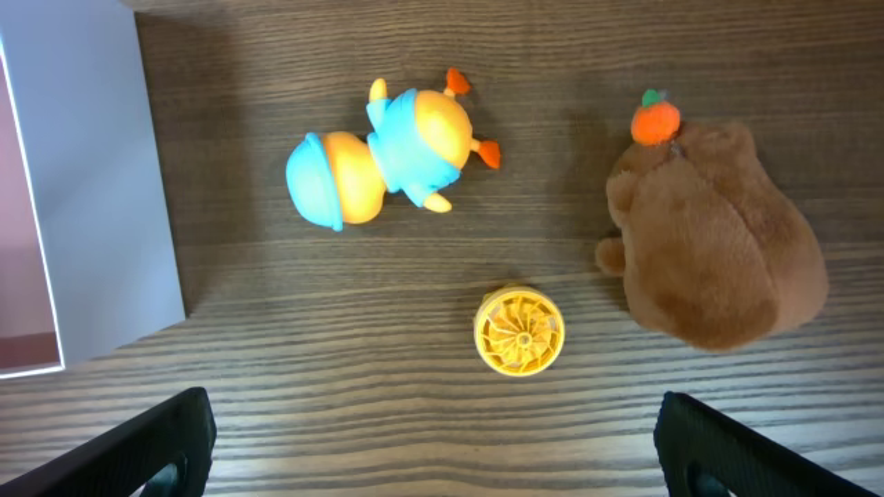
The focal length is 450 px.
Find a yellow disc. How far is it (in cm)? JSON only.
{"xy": [520, 323], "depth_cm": 25.1}
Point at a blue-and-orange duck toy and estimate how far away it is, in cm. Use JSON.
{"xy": [341, 170], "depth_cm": 22.9}
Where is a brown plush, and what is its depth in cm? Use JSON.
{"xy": [716, 256], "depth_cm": 18.9}
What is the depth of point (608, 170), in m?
0.269
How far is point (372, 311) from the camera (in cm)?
27.8
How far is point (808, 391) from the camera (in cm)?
27.8
